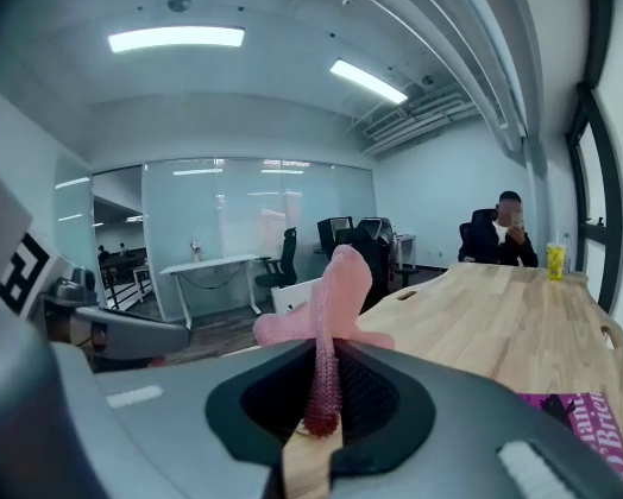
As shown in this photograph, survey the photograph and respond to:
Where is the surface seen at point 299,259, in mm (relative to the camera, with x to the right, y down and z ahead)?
(-220, 177, 3128)

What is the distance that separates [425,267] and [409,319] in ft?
10.824

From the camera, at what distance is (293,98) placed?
8.325 ft

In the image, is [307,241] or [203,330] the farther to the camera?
[307,241]

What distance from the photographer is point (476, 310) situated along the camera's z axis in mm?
402

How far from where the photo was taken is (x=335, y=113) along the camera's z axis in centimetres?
329.3

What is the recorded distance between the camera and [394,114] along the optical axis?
8.110 ft

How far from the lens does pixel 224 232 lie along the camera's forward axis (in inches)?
101.28

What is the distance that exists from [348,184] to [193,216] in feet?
9.669

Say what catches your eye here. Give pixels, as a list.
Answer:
- cloth (328,320)

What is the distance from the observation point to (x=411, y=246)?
3.310 metres

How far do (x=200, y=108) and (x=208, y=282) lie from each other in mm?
2753

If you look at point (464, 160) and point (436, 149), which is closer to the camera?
point (464, 160)

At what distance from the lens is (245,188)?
2.699 meters

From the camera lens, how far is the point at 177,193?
2.247 metres

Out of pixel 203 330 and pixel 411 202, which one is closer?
pixel 203 330

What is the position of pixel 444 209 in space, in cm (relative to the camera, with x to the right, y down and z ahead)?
(233.9, -72.0, 265.0)

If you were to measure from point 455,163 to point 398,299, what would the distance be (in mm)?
3157
